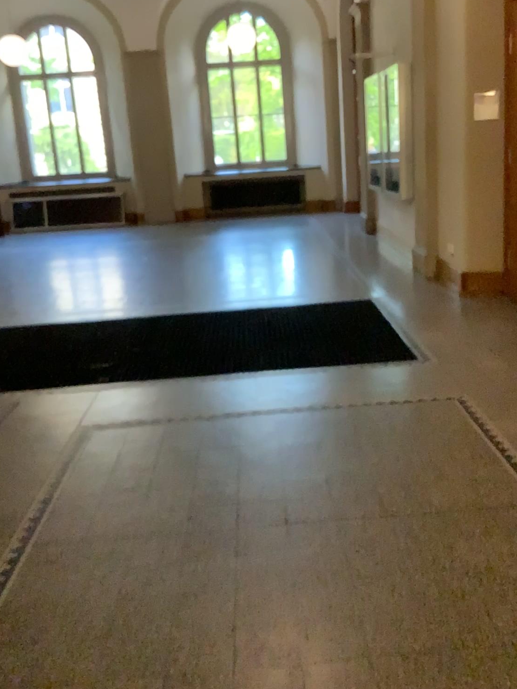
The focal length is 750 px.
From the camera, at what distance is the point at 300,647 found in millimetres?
2287

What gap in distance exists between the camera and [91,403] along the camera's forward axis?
4532 millimetres

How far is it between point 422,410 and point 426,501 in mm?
1008

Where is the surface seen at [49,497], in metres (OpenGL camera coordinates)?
(-0.92, -0.68, -3.39)

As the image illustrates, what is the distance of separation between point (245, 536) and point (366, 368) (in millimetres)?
2060

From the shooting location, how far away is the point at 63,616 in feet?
8.31

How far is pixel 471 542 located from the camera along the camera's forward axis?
2764 mm

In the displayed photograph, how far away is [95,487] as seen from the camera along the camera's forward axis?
345 centimetres

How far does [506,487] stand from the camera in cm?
315

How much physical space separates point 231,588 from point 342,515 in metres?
0.62

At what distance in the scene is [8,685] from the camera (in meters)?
2.23

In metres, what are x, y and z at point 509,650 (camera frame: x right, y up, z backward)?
(0.73, -0.89, -2.20)

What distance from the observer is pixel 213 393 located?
15.0 feet

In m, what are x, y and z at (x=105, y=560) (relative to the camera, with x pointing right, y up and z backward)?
(-0.57, -0.80, -2.85)

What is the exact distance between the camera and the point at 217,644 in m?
2.34
